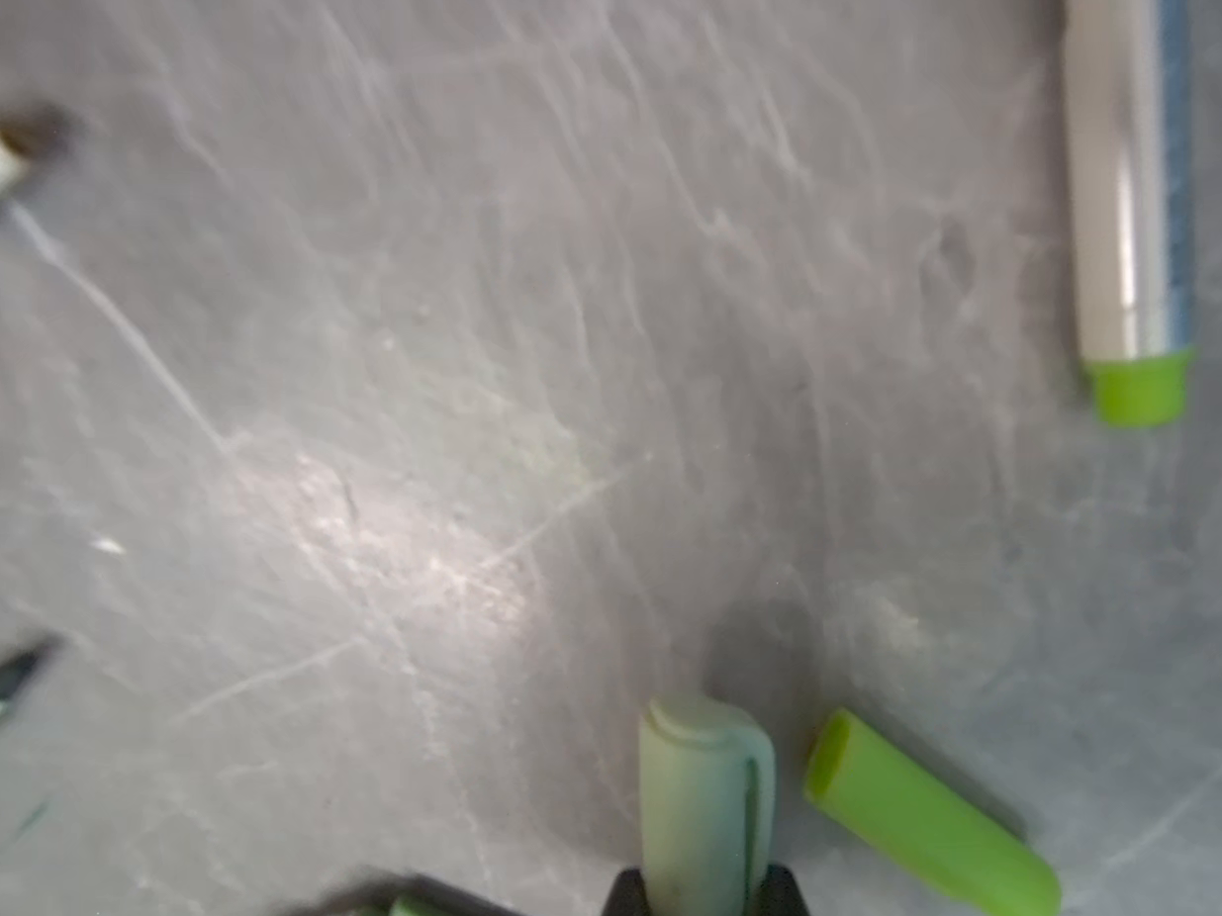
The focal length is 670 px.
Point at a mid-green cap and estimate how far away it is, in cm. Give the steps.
Pixel: (870, 784)
Edge pixels: (904, 868), (958, 797)
Size in the image = √((958 − 904)² + (868 − 797)²) = 89 px
True size ≈ 1.2 cm
Distance from the camera = focal length × true size / size in the image = 670 × 1.2 / 89 = 9.0 cm
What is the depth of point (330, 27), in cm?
7.0
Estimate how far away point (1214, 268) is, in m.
0.078
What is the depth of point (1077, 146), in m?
0.070
